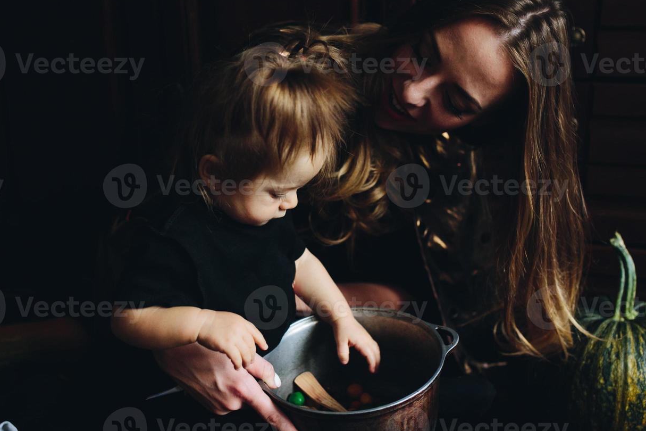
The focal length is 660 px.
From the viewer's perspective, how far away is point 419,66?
103 centimetres

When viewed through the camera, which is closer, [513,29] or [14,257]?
[513,29]

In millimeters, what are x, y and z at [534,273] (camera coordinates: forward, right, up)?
(1140, 362, -98)

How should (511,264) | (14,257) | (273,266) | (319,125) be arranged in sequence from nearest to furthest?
(319,125) → (273,266) → (511,264) → (14,257)

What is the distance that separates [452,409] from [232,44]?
826mm

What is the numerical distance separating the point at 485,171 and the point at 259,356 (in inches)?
27.2

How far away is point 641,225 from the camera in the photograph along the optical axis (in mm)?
1361

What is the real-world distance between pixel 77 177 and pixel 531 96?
0.98 m

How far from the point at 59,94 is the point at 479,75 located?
90 centimetres

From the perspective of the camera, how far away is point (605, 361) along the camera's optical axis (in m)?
1.10

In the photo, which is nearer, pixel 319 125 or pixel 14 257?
pixel 319 125

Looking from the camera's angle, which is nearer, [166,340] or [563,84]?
[166,340]

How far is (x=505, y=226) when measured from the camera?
3.83ft

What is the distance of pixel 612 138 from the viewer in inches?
51.9

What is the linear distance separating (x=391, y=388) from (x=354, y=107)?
0.44m

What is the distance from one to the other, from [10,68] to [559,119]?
1095mm

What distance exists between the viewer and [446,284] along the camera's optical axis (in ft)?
4.28

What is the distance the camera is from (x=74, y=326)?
118 cm

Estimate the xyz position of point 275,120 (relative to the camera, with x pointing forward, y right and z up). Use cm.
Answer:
(77, -6, 11)

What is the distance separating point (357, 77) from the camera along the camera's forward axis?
1.07 m

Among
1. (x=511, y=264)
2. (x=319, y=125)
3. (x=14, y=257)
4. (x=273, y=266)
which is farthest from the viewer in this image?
(x=14, y=257)

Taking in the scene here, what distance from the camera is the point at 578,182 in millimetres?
1122

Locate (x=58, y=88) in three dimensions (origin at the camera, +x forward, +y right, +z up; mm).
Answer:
(1388, -567, 272)
